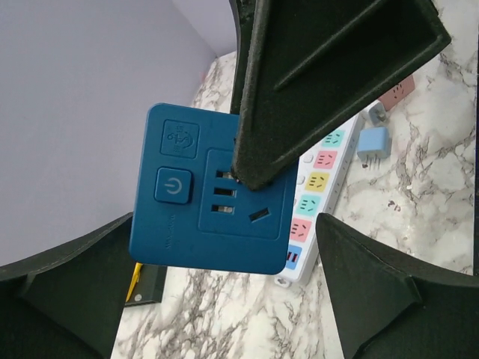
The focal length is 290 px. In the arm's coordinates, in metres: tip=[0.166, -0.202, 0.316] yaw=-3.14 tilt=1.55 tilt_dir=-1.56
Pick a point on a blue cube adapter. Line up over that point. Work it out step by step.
Blue cube adapter: at (198, 220)
Going straight down, the gripper lands at: (380, 330)
Offset right in the picture ≈ 0.011 m, after correcting for the viewing angle (in raw pixels, the point is left of the landing spot)
Offset up in the picture ≈ -0.020 m, after correcting for the viewing angle (in raw pixels, the point is above the landing spot)
Picture right, in the arm's axes = (cos(yaw), sin(yaw)) = (cos(-3.14), sin(-3.14)) = (-1.000, -0.002)
Picture up, in the arm's axes = (-sin(yaw), cos(yaw)) = (0.002, -1.000)
Move = offset right · picture right + offset up · picture up = 0.011 · (-1.000, -0.002) + (-0.020) · (0.002, -1.000) = (-0.011, 0.020) m
New position = tip + move = (0.166, -0.202) + (-0.011, 0.020) = (0.155, -0.182) m
Length of the move = √((-0.011)² + 0.020²) = 0.023 m
Lined up before the move (within 0.02 m)? 0.023 ≥ 0.02, so no
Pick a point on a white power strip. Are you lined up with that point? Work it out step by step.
White power strip: at (325, 164)
Going straight down, the gripper lands at: (380, 330)
Offset right in the picture ≈ -0.009 m
Offset up in the picture ≈ 0.242 m
Picture right, in the arm's axes = (cos(yaw), sin(yaw)) = (cos(-3.14), sin(-3.14)) = (-1.000, -0.002)
Picture up, in the arm's axes = (-sin(yaw), cos(yaw)) = (0.002, -1.000)
Move = offset right · picture right + offset up · picture up = -0.009 · (-1.000, -0.002) + 0.242 · (0.002, -1.000) = (0.009, -0.242) m
New position = tip + move = (0.166, -0.202) + (0.009, -0.242) = (0.175, -0.444) m
Length of the move = √(0.009² + (-0.242)²) = 0.242 m
Lined up (within 0.02 m)? 0.242 ≥ 0.02, so no
